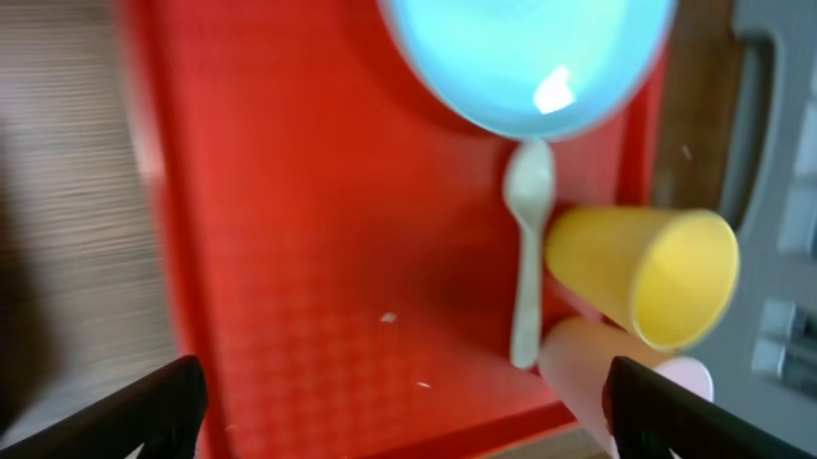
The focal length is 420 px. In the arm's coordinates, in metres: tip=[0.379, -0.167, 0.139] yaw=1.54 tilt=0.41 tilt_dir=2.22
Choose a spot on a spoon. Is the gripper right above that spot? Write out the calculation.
Spoon: pixel (529, 193)
Spot straight below the gripper: (322, 239)
Offset right in the picture ≈ 0.127 m
Offset up in the picture ≈ 0.024 m
Picture right, in the arm's axes = (cos(yaw), sin(yaw)) = (cos(1.54), sin(1.54)) = (0.031, 1.000)
Picture up, in the arm's axes = (-sin(yaw), cos(yaw)) = (-1.000, 0.031)
Move = offset right × picture right + offset up × picture up = 0.127 × (0.031, 1.000) + 0.024 × (-1.000, 0.031) = (-0.020, 0.128) m
Target = tip + move = (0.379, -0.167) + (-0.020, 0.128) = (0.359, -0.039) m
Length of the move = √((-0.020)² + 0.128²) = 0.130 m
Lined up (within 0.02 m)? 0.130 ≥ 0.02, so no
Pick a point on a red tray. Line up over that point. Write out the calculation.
Red tray: pixel (338, 228)
Spot straight below the gripper: (322, 239)
Offset right in the picture ≈ 0.009 m
Offset up in the picture ≈ 0.006 m
Picture right, in the arm's axes = (cos(yaw), sin(yaw)) = (cos(1.54), sin(1.54)) = (0.031, 1.000)
Picture up, in the arm's axes = (-sin(yaw), cos(yaw)) = (-1.000, 0.031)
Move = offset right × picture right + offset up × picture up = 0.009 × (0.031, 1.000) + 0.006 × (-1.000, 0.031) = (-0.006, 0.009) m
Target = tip + move = (0.379, -0.167) + (-0.006, 0.009) = (0.373, -0.158) m
Length of the move = √((-0.006)² + 0.009²) = 0.011 m
Already lined up (within 0.02 m)? 0.011 < 0.02, so yes
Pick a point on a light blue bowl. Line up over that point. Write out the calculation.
Light blue bowl: pixel (534, 64)
Spot straight below the gripper: (322, 239)
Offset right in the picture ≈ 0.128 m
Offset up in the picture ≈ 0.102 m
Picture right, in the arm's axes = (cos(yaw), sin(yaw)) = (cos(1.54), sin(1.54)) = (0.031, 1.000)
Picture up, in the arm's axes = (-sin(yaw), cos(yaw)) = (-1.000, 0.031)
Move = offset right × picture right + offset up × picture up = 0.128 × (0.031, 1.000) + 0.102 × (-1.000, 0.031) = (-0.098, 0.131) m
Target = tip + move = (0.379, -0.167) + (-0.098, 0.131) = (0.281, -0.036) m
Length of the move = √((-0.098)² + 0.131²) = 0.164 m
Already lined up (within 0.02 m)? 0.164 ≥ 0.02, so no
